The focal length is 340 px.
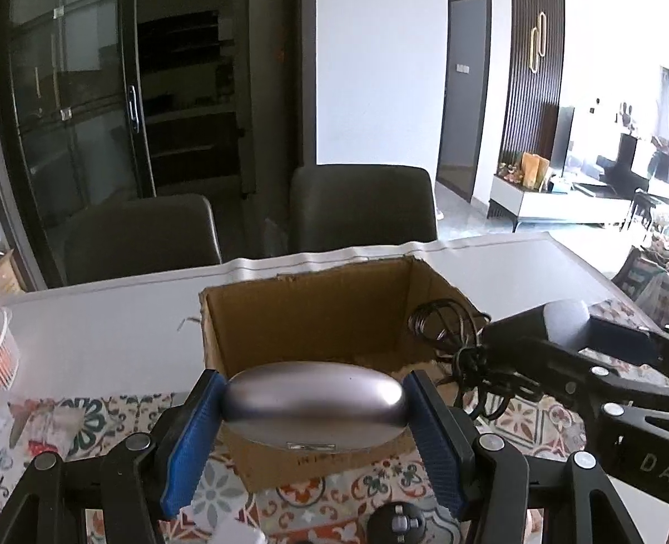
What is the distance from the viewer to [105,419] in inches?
12.89

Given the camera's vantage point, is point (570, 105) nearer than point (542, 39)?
No

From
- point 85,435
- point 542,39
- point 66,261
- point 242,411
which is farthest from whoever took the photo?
point 542,39

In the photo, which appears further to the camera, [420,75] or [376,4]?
[420,75]

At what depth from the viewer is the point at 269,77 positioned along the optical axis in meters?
1.357

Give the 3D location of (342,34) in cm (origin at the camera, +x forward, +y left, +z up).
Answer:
(113.7, -4.9, 95.6)

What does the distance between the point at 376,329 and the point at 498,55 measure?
2.876 metres

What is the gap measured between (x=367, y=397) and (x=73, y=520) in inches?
3.54

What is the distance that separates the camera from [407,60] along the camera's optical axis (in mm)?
1259

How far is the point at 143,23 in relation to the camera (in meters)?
2.184

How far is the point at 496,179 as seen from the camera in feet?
8.288

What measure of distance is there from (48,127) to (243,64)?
3.143 feet

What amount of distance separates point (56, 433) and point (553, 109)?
349.1 centimetres

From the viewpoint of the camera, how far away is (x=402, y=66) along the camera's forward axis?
127.1cm

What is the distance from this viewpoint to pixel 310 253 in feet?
2.201

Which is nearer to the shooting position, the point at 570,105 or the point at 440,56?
the point at 440,56

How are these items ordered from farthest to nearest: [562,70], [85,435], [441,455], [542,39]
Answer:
[562,70], [542,39], [85,435], [441,455]

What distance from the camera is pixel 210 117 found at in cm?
287.3

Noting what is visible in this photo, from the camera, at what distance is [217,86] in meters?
2.773

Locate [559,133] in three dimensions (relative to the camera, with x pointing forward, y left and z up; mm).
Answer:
(2447, -2073, 1285)

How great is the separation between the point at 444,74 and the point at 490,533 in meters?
1.675

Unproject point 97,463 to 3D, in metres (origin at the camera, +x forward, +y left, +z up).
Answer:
(0.061, 0.060, -0.048)

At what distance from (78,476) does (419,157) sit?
1.671 meters
